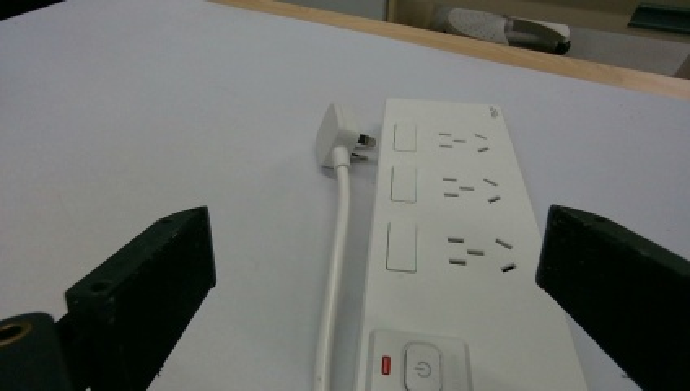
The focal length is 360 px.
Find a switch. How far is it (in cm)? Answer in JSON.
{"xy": [422, 354], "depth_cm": 13.4}
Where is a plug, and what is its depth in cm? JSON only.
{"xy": [339, 137], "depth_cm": 22.3}
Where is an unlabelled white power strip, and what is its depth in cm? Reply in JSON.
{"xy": [466, 329], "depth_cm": 14.3}
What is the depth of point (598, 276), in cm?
7.7
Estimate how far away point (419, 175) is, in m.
0.21
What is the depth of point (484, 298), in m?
0.15
